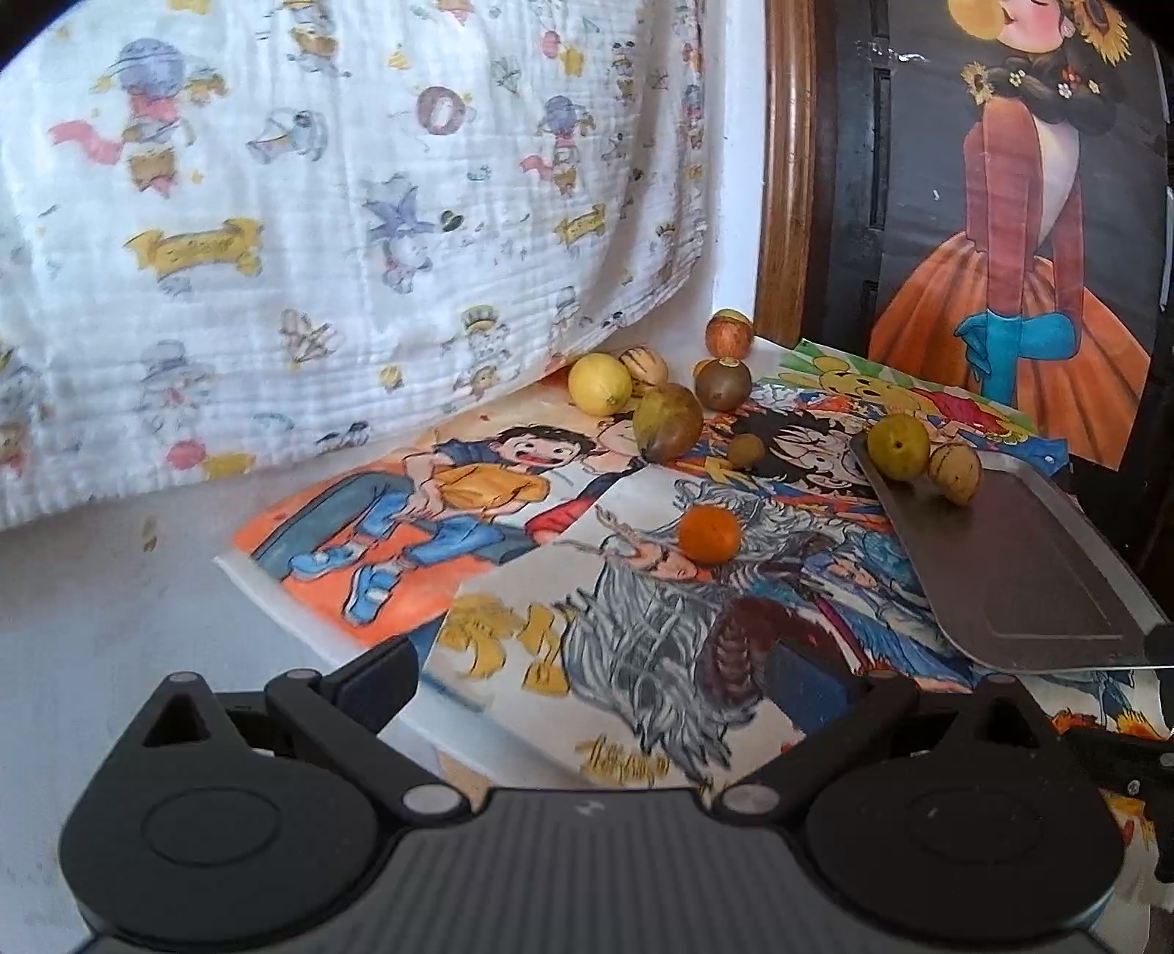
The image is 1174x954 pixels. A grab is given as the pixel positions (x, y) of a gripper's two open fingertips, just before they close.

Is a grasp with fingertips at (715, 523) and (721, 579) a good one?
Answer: Yes

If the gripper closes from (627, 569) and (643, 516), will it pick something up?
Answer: No

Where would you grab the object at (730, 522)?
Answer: [[642, 543], [770, 552]]

